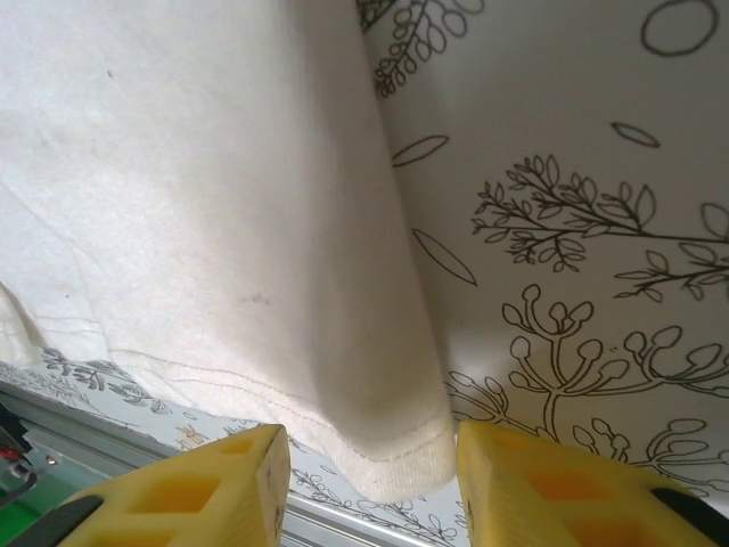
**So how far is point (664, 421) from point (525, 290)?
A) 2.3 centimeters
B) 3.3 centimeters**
B

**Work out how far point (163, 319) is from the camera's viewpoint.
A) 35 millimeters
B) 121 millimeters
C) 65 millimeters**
B

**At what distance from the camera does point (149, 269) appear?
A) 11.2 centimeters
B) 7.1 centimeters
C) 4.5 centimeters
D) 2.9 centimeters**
A

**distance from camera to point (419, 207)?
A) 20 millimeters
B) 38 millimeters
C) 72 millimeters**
C

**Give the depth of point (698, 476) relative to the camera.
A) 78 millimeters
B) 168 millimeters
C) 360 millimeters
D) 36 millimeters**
A

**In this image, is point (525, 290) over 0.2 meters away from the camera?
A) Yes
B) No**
B

